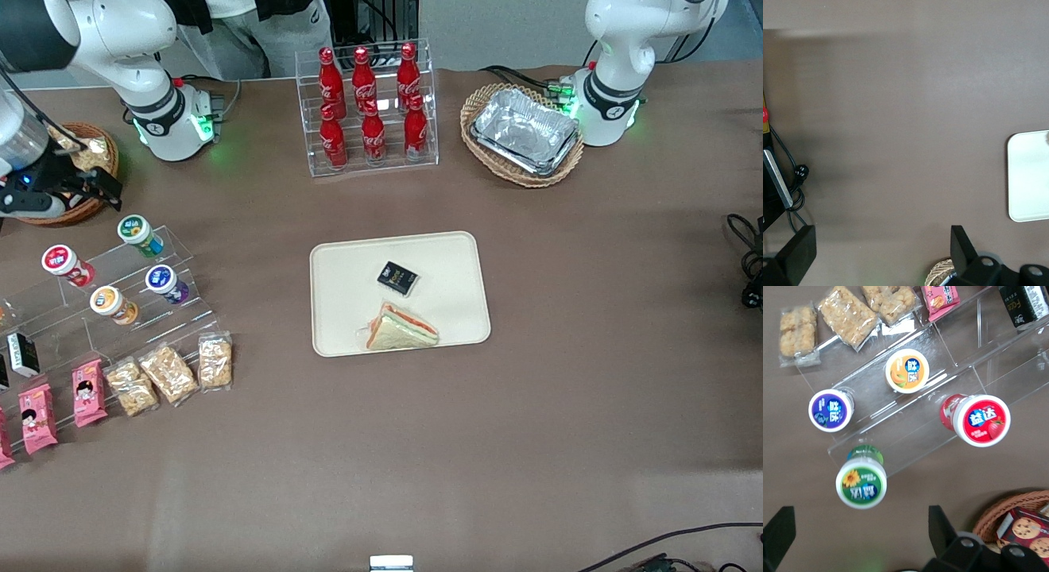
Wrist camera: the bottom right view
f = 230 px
Input: Tell me whether the jaws would still fall short of the green gum at pixel (x=861, y=482) once pushed 3.5 centimeters along their axis. (Y/N)
Output: Y
Input: What lateral offset do the fingertips have to make up to be aligned with the green gum at pixel (x=861, y=482)?
Output: left 0.8 centimeters
